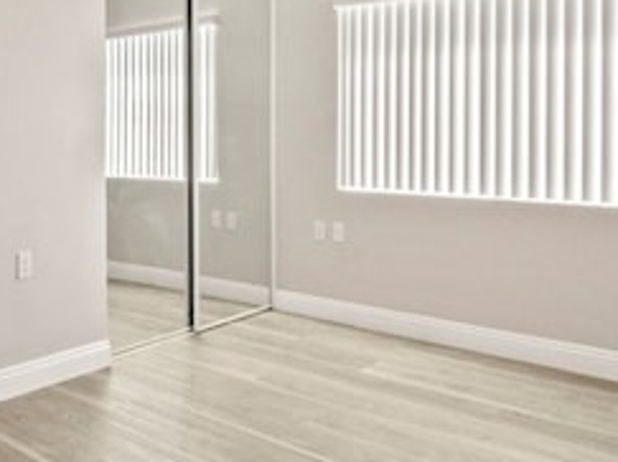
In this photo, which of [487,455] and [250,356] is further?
[250,356]

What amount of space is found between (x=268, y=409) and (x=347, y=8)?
2.50 m

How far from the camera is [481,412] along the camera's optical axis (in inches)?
129

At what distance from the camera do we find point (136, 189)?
385 cm

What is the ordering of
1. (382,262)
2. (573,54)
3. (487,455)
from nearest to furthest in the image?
(487,455), (573,54), (382,262)

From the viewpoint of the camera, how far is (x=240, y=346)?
397 cm

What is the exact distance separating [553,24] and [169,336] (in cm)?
263

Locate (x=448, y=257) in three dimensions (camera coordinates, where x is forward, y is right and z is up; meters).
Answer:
(4.21, 0.73, -0.12)

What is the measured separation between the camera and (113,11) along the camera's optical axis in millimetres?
3730

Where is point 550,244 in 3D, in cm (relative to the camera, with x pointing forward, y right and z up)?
(392, 117, -4)

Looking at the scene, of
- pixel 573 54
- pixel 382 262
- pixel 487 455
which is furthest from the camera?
pixel 382 262

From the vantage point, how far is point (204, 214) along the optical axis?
428cm

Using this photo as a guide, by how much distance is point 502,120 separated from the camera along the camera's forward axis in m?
3.99

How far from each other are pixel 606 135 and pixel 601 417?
131cm

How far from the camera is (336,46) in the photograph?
4.41 metres

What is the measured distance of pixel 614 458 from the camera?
293cm

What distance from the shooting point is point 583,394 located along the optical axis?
141 inches

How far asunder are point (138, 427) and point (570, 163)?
2.48 metres

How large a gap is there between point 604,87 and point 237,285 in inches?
93.8

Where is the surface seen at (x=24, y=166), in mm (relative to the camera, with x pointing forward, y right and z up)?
(2968, -1290, 290)

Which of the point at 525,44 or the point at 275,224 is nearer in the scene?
the point at 525,44

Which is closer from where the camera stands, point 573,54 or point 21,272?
point 21,272

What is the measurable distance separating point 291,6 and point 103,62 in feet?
5.47
